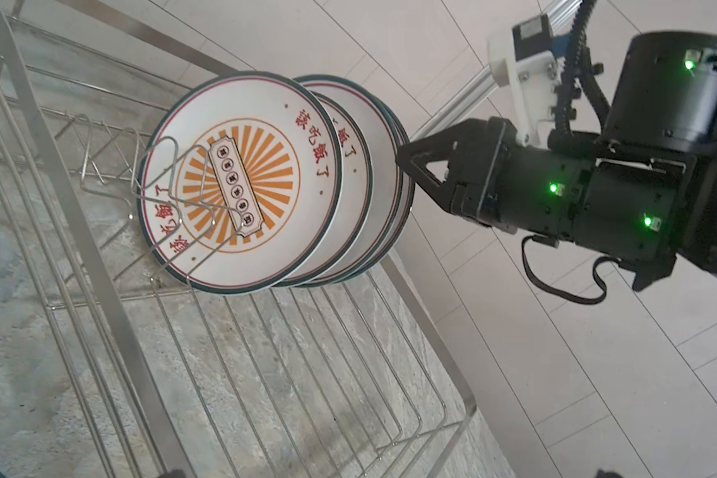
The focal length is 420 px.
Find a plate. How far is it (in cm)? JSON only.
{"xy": [238, 168], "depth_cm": 36.6}
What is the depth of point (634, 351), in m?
0.68
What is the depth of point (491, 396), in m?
0.78
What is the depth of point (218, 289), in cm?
33.6
